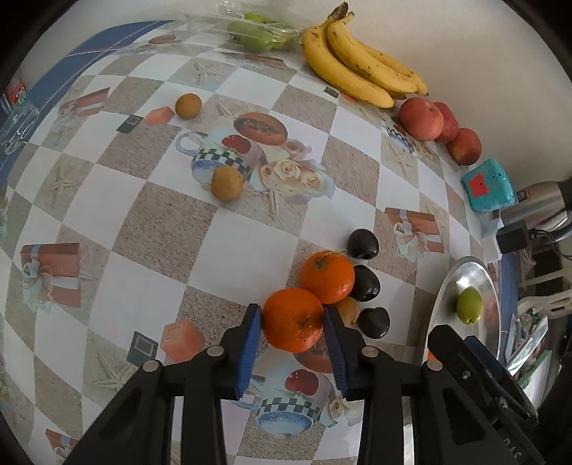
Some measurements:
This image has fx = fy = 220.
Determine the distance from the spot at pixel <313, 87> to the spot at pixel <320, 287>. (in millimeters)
246 mm.
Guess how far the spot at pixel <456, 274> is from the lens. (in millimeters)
198 mm.
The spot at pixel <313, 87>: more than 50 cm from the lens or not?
No.
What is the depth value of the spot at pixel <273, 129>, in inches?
7.3 in.
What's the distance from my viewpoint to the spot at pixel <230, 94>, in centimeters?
18.1 cm.
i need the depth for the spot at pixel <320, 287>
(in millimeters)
134 mm.
